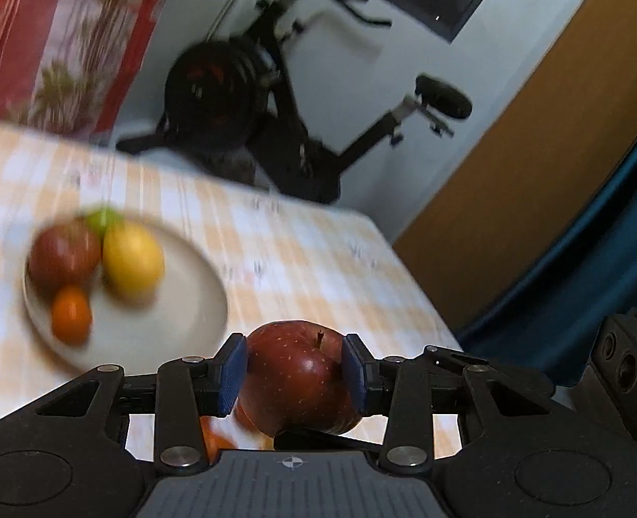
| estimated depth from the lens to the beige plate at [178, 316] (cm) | 33.8 |
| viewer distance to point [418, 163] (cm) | 146.7 |
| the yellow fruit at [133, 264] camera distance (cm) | 29.1 |
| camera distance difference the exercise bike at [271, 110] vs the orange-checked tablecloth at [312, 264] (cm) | 78.9 |
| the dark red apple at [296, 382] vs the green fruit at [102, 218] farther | green fruit |
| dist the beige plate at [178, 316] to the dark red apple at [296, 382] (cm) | 22.5 |
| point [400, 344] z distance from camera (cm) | 51.2 |
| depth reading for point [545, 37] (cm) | 111.0 |
